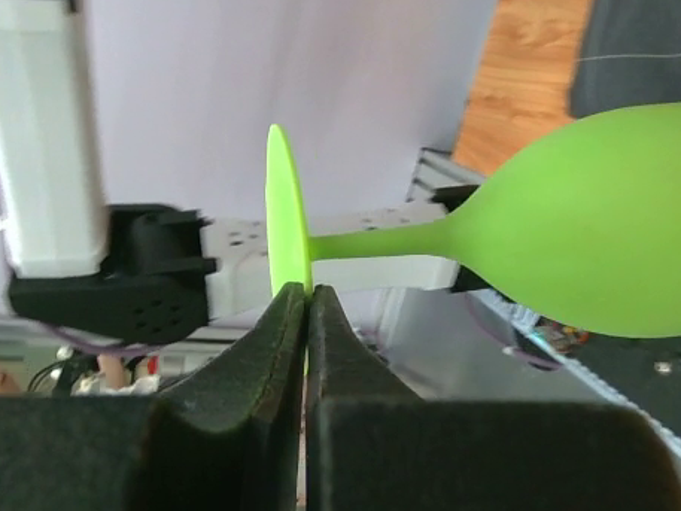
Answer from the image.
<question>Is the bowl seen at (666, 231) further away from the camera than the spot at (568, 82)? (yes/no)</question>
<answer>No</answer>
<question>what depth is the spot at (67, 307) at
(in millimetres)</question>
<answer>About 369 millimetres from the camera.</answer>
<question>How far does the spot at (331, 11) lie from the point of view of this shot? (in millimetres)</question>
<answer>Somewhere near 686 millimetres.</answer>
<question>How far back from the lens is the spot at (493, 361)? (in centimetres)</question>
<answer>It's 63.3 centimetres away.</answer>
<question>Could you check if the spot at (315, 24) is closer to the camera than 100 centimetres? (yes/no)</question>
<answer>Yes</answer>
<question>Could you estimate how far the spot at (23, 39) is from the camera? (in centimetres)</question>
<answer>I'd say 26.9 centimetres.</answer>
